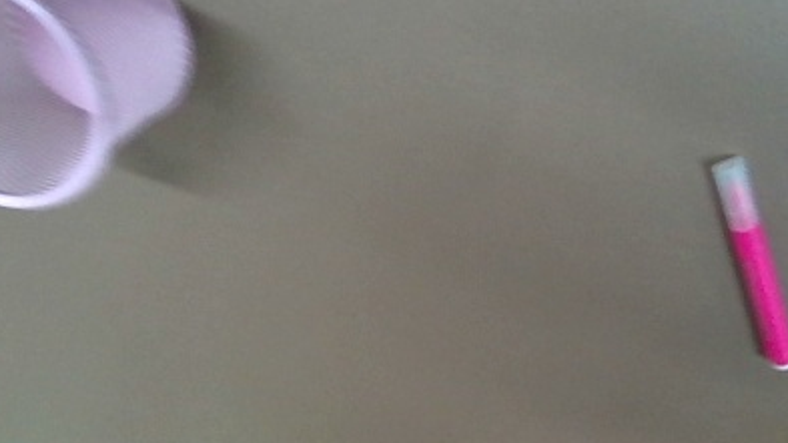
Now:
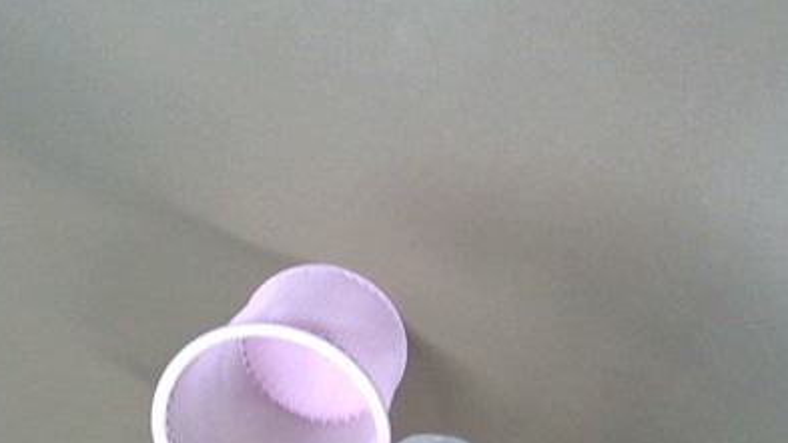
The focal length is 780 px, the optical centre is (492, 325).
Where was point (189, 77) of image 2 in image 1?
out of view
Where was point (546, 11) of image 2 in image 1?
out of view
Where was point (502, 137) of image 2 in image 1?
out of view
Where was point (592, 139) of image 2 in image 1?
out of view
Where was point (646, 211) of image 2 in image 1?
out of view
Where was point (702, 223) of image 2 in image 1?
out of view
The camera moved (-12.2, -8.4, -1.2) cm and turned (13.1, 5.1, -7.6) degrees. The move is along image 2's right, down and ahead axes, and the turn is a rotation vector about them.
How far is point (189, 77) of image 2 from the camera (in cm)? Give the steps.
Match in image 1: out of view, so can't triangulate
Depth ≈ 34.1 cm
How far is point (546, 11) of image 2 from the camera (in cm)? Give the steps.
Match in image 1: out of view, so can't triangulate
Depth ≈ 33.1 cm
